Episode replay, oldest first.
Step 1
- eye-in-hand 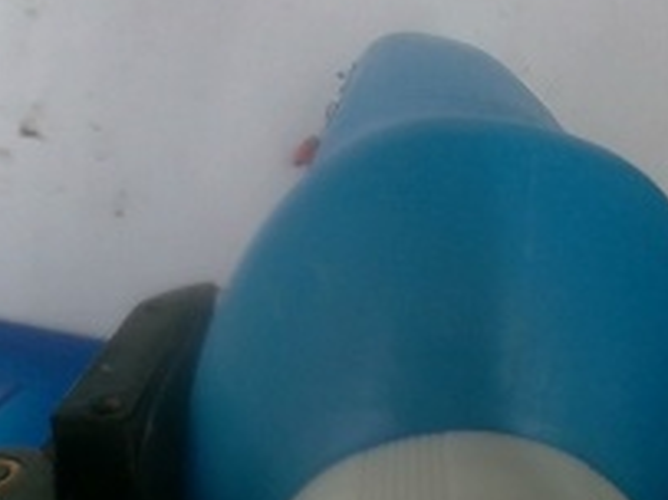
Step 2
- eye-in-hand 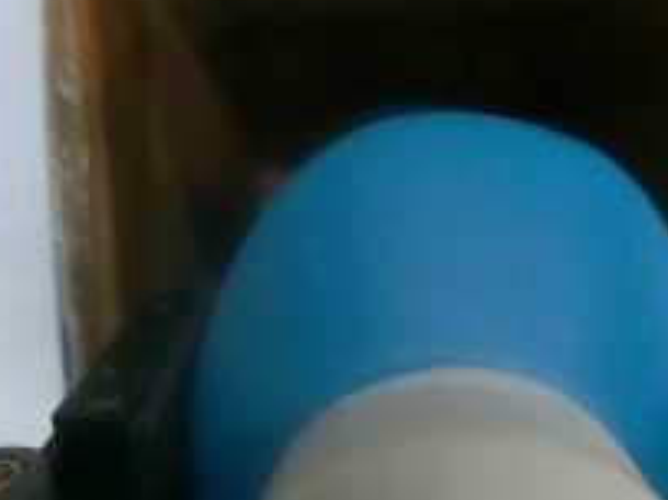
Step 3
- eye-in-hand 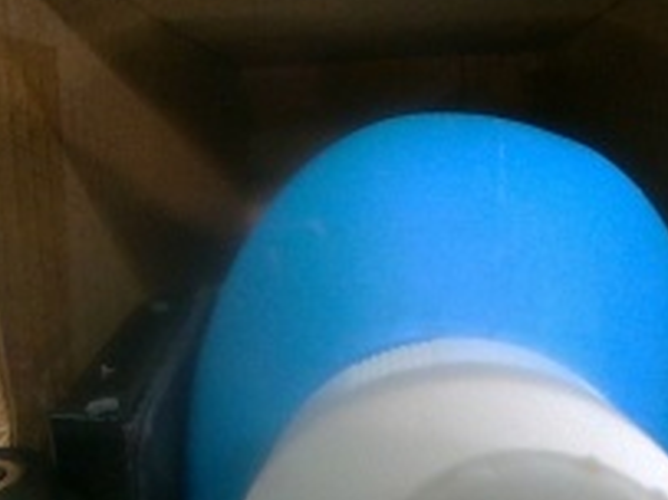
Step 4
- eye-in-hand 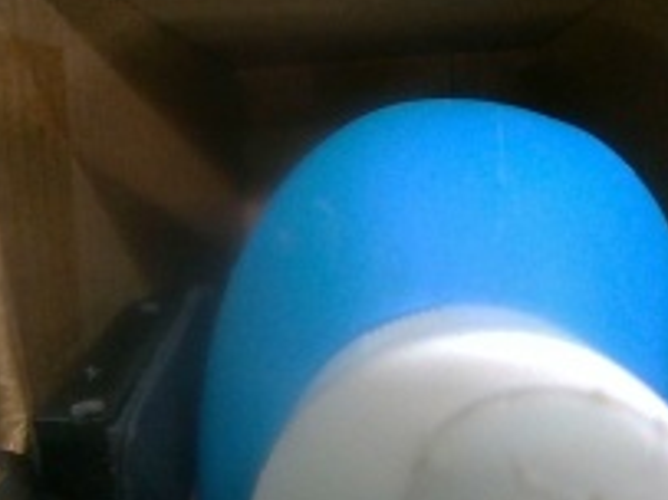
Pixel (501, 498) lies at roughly 5 centimetres from the camera.
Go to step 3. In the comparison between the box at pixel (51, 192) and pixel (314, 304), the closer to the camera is pixel (314, 304).
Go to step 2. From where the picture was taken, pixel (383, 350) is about 7 centimetres away.
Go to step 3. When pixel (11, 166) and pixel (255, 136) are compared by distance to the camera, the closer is pixel (11, 166).
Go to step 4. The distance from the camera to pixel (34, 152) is 9 centimetres.
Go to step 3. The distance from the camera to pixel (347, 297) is 7 centimetres.
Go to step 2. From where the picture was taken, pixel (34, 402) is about 27 centimetres away.
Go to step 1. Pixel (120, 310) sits 27 centimetres from the camera.
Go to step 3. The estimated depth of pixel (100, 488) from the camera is 7 centimetres.
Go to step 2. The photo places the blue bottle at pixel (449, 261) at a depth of 7 centimetres.
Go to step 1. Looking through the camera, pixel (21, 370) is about 24 centimetres away.
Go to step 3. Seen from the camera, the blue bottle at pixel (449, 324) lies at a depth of 7 centimetres.
